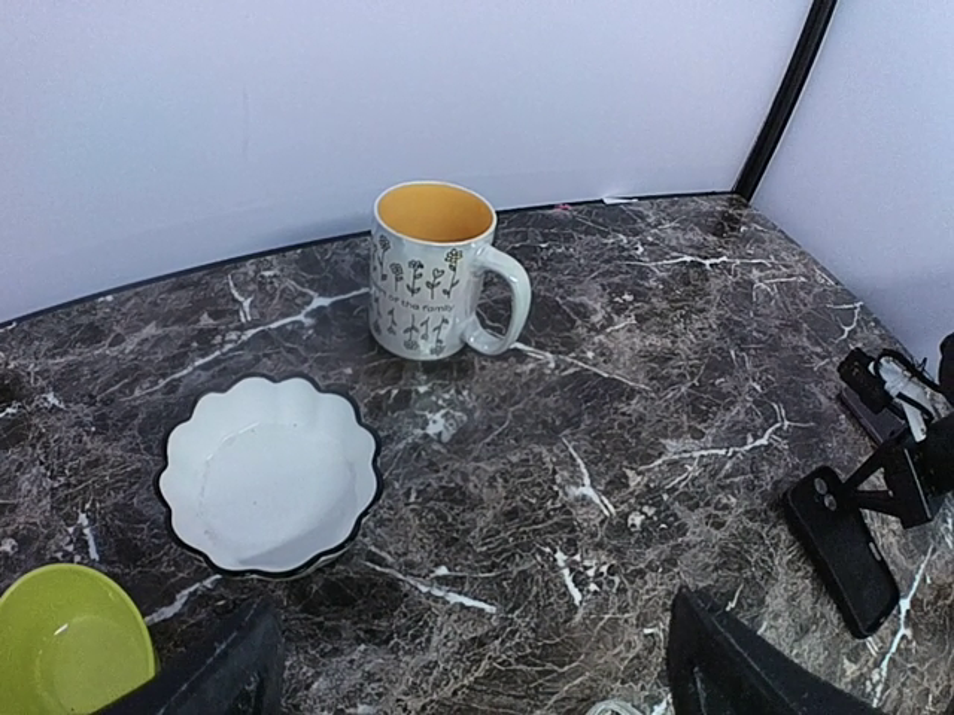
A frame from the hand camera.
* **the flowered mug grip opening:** 10.9 centimeters
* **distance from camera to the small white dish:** 30.9 centimeters
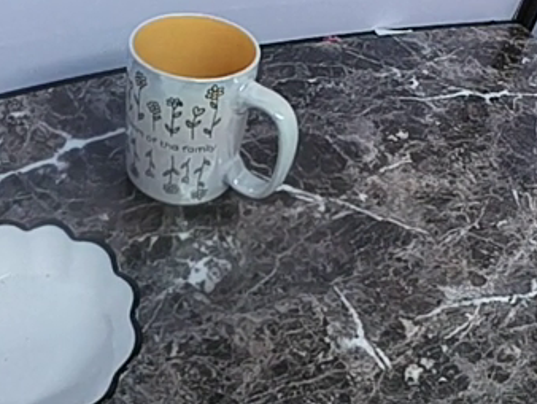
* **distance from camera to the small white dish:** 31.1 centimeters
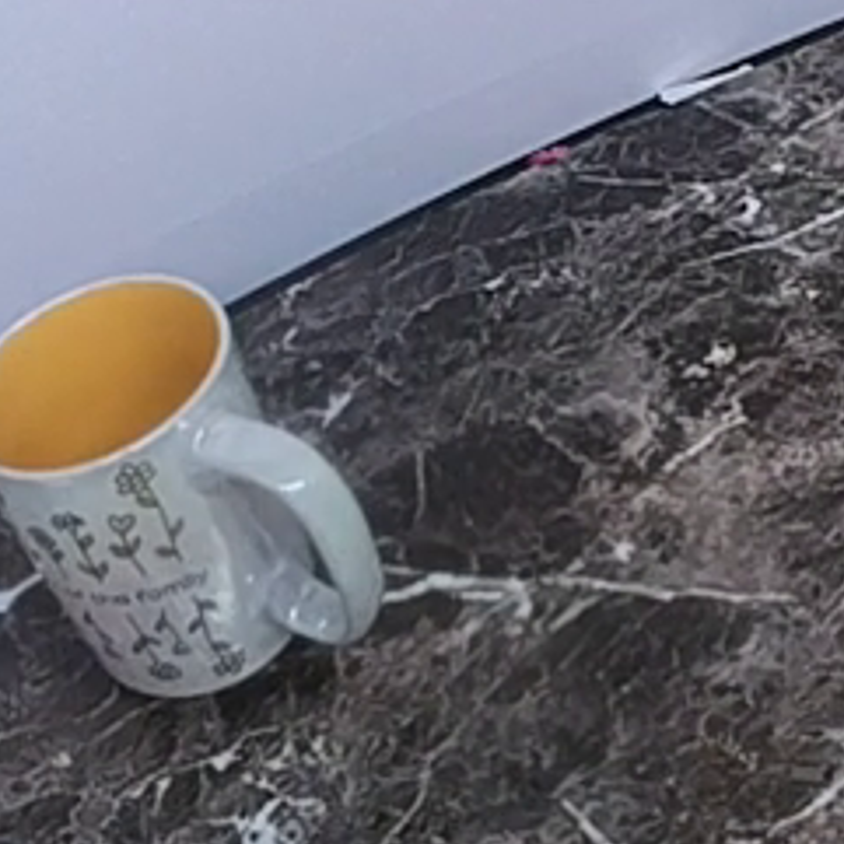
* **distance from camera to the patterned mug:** 33.1 centimeters
